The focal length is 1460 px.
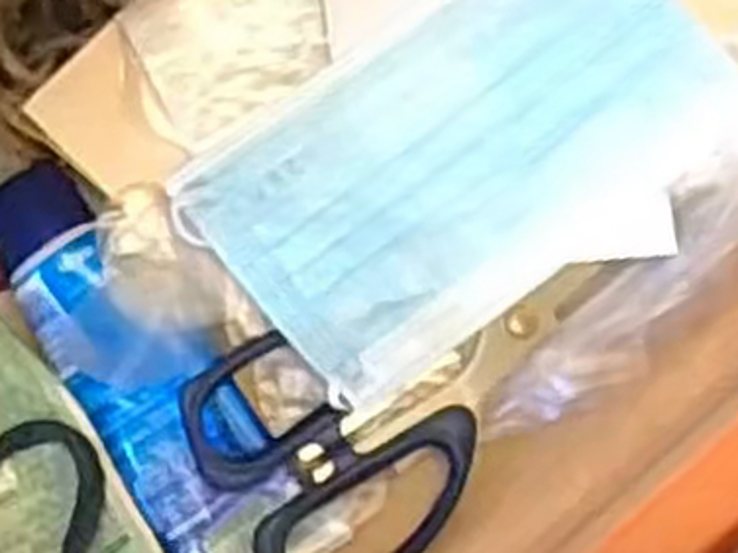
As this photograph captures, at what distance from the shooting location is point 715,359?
392mm

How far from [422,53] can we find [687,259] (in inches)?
4.24

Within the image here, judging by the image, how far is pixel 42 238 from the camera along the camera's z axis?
45.3cm

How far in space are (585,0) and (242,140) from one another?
0.405ft

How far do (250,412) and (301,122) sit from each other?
9.3 centimetres

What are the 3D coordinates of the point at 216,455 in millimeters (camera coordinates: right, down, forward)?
(-46, 55, 442)

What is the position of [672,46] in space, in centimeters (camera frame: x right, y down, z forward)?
(9.9, -7.5, 48.2)

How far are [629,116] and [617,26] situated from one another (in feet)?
0.099

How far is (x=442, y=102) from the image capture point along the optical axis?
470 mm

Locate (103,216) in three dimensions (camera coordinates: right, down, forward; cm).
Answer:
(-8.3, -1.9, 45.1)

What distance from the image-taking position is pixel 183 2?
1.514ft

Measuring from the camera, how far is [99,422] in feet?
1.476

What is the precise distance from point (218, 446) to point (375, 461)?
1.90 inches

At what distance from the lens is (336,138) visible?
462mm

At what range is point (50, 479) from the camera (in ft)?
1.467

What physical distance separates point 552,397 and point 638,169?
82 mm

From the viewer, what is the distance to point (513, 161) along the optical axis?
47.0 centimetres

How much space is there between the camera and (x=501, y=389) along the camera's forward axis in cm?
45.7
